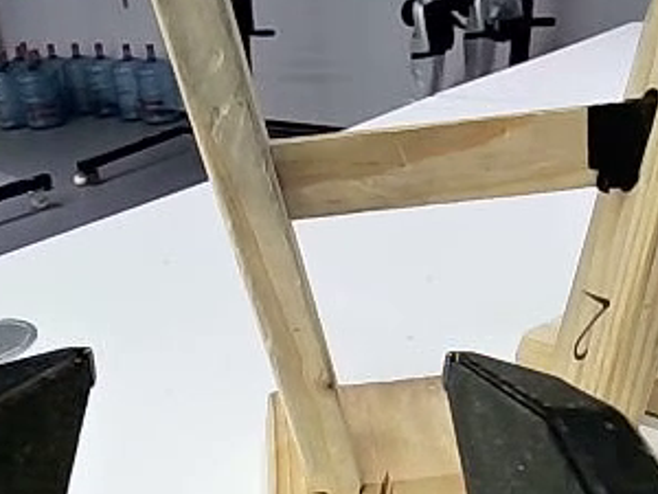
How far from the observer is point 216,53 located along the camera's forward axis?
185 mm

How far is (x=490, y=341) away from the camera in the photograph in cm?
35.6

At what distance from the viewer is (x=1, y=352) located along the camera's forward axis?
371mm

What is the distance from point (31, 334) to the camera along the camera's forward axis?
15.19 inches

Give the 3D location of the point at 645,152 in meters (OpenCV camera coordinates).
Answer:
(0.098, -0.029, 0.220)

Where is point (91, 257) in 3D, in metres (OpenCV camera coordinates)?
(-0.178, 0.008, 0.486)

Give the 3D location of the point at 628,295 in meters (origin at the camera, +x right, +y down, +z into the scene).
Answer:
(0.097, 0.016, 0.224)

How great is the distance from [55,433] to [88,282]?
38.9cm

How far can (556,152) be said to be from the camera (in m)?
0.220

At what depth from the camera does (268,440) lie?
27.7 cm

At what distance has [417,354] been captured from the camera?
34.8 centimetres

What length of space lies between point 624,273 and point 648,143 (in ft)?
0.135

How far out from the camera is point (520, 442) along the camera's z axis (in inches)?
2.95

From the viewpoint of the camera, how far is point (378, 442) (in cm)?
24.9
